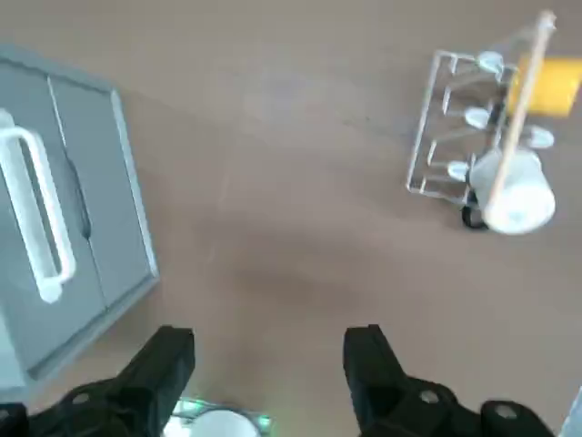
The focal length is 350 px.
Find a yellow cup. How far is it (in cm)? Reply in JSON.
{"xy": [558, 79], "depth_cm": 43.2}
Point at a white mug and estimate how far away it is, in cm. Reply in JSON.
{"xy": [524, 205], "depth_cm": 46.3}
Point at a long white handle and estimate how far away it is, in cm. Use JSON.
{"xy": [49, 284], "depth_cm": 38.4}
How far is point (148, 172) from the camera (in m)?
0.616
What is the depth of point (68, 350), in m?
0.407
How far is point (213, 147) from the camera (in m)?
0.605
